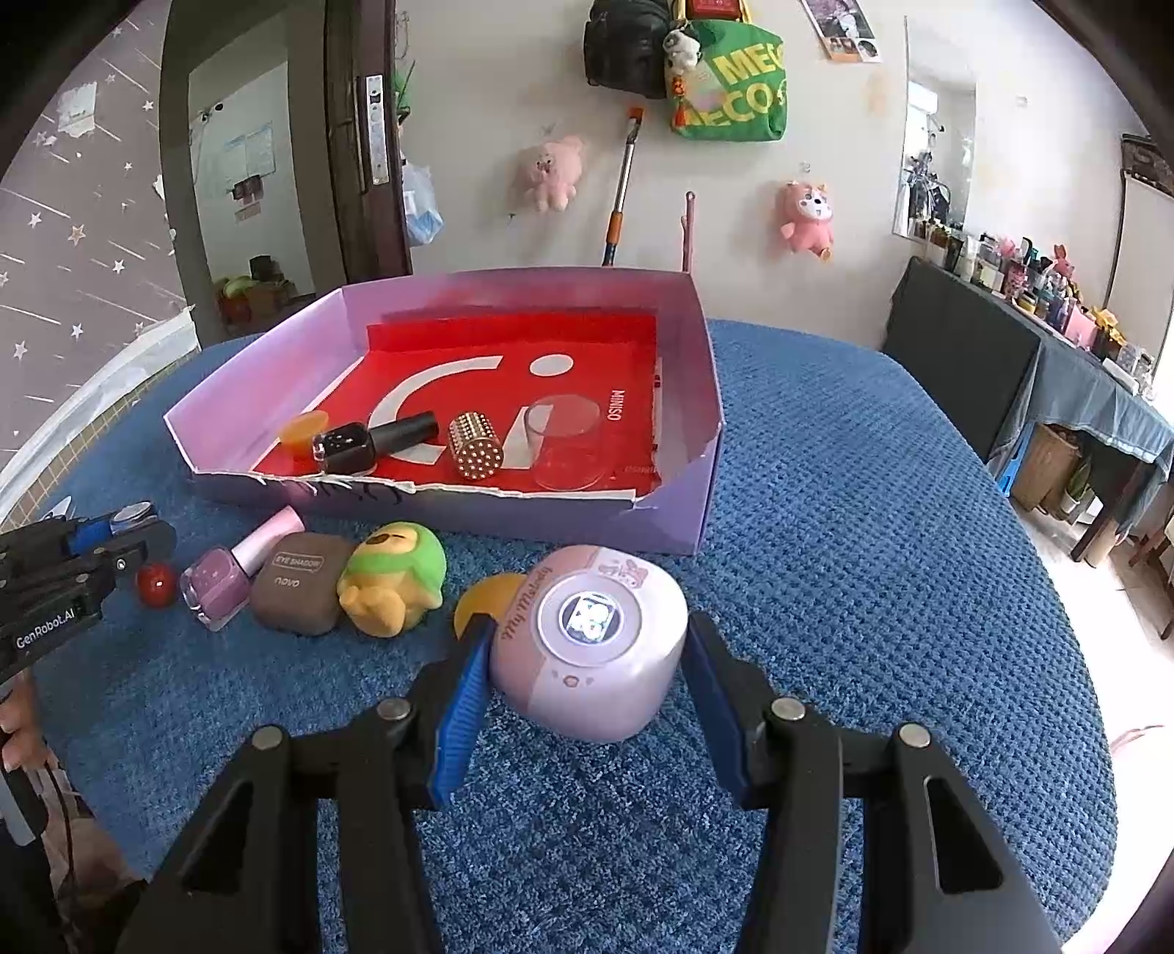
In the real world, how wide is the gold studded cylinder at (475, 448)?
A: 0.049 m B: 0.025 m C: 0.006 m D: 0.013 m
B
What's the range from the camera to the gold studded cylinder at (475, 448)?
A: 0.765 m B: 0.121 m C: 0.224 m D: 0.414 m
C
From the camera, how far is the blue cloth at (866, 561)?
A: 0.131 m B: 0.189 m
B
